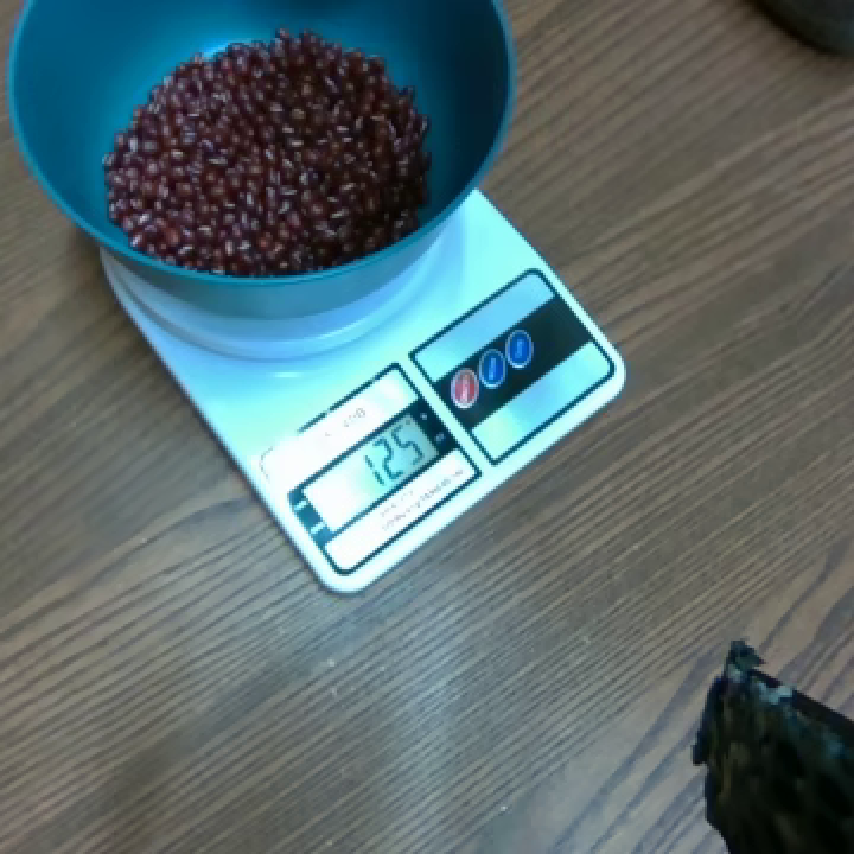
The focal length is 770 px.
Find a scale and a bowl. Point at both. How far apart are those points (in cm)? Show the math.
Scale: at (380, 404), depth: about 30.3 cm
Bowl: at (96, 51), depth: about 28.7 cm
Gap across the image: about 17.0 cm
Depth gap = 30.3 - 28.7 = 1.6 cm
Distance = sqrt(gap across the image^2 + depth gap^2) = sqrt(17.0^2 + 1.6^2) = 17.1 cm
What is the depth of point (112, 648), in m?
0.291
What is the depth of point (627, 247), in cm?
35.0
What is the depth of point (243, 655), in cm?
29.1
